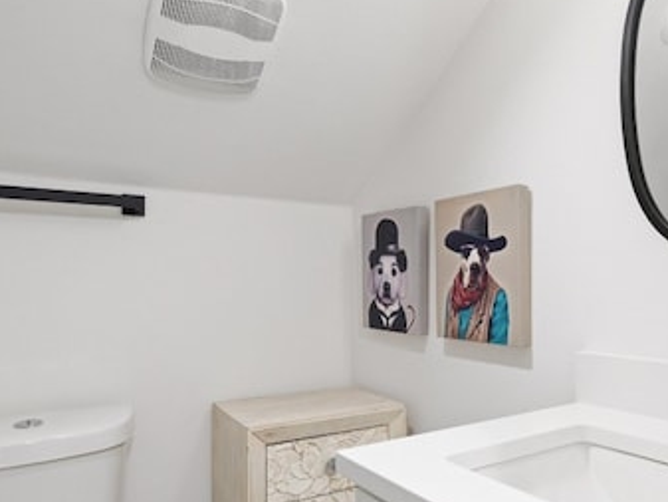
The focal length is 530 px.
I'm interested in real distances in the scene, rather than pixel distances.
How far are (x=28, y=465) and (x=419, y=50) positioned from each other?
49.5 inches

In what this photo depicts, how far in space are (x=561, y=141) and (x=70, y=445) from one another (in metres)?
1.19

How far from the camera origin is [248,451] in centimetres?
121

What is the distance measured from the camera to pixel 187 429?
1478mm

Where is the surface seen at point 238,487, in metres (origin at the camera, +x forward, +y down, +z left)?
(1.25, 0.56, 0.22)

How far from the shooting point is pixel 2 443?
1.11 metres

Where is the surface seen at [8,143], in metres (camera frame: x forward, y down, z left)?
(1.30, -0.23, 0.71)

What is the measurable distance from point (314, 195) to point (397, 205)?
29cm

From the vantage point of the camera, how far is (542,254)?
3.48ft

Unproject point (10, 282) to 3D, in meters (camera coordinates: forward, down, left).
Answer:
(1.34, 0.08, 0.75)

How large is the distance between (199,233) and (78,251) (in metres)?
0.30

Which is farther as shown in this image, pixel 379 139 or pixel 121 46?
pixel 379 139

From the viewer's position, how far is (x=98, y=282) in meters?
1.42

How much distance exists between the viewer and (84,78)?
1.23 metres

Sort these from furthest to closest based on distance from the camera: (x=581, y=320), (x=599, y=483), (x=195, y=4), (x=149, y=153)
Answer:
(x=149, y=153) > (x=195, y=4) > (x=581, y=320) > (x=599, y=483)

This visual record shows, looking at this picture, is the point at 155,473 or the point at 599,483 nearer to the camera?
the point at 599,483

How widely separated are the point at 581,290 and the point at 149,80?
102cm

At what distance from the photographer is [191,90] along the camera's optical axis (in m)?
1.30

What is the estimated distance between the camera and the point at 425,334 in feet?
4.48

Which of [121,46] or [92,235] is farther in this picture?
[92,235]

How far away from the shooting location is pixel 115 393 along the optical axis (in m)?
1.41

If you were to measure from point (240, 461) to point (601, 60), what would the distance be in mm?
1146

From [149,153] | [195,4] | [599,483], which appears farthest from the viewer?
[149,153]
